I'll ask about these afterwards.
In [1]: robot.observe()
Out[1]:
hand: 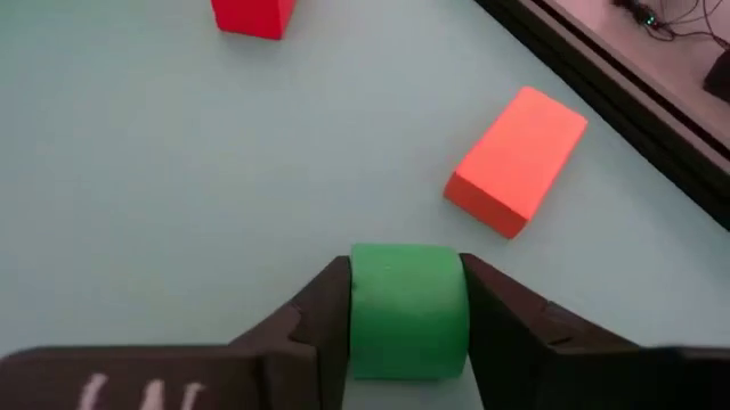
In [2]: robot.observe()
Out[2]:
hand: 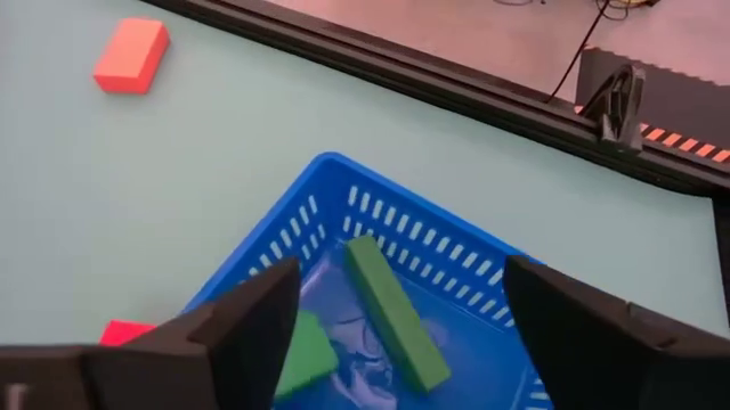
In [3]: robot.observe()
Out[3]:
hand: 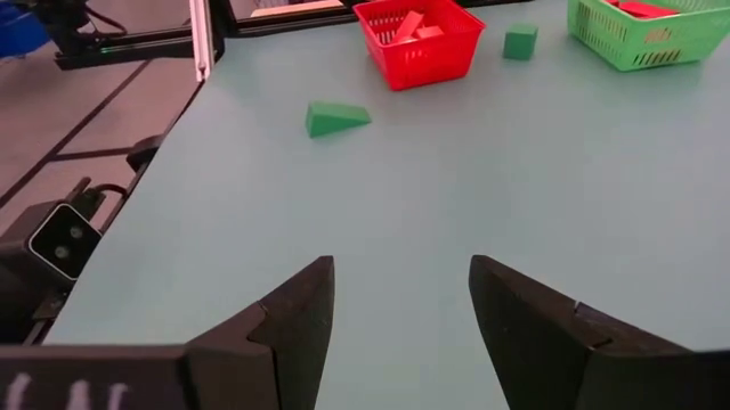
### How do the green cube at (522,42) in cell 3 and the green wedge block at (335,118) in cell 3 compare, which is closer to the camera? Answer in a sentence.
Of the green cube at (522,42) in cell 3 and the green wedge block at (335,118) in cell 3, the shallower in depth is the green wedge block.

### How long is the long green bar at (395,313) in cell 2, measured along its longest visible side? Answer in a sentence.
The length of the long green bar at (395,313) in cell 2 is about 0.074m.

